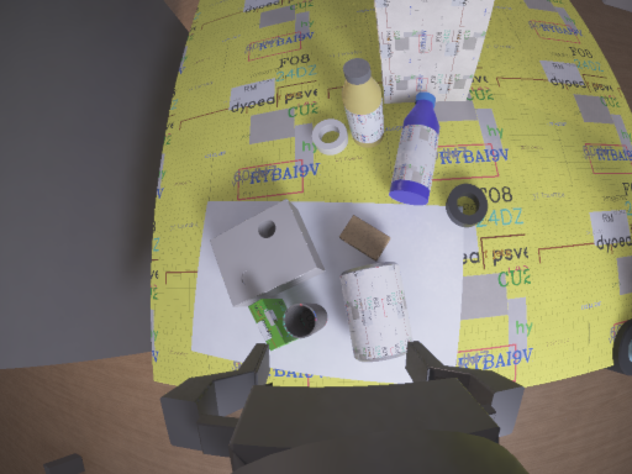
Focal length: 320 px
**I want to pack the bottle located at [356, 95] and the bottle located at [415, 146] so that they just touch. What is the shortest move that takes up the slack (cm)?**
Approximately 2.7 cm.

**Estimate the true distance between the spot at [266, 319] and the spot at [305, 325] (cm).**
Approximately 7.9 cm.

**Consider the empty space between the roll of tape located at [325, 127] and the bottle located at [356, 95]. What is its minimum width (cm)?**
Approximately 0.6 cm.

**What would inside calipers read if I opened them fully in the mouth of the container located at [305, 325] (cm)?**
Approximately 3.7 cm.

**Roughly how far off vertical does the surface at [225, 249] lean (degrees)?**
Approximately 90°.

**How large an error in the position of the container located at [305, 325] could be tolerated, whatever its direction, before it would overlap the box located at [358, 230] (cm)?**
Approximately 9.0 cm.

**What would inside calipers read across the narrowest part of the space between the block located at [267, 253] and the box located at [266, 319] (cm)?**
Approximately 0.9 cm.

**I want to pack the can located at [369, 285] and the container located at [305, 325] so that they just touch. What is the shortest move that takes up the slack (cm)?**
Approximately 3.0 cm.

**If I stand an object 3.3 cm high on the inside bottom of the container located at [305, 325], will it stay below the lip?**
Yep.

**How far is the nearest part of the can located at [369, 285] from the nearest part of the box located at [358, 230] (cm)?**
Approximately 0.9 cm.

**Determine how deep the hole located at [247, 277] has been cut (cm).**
Approximately 0.3 cm.

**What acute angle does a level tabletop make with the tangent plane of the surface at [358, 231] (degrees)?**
Approximately 0°.

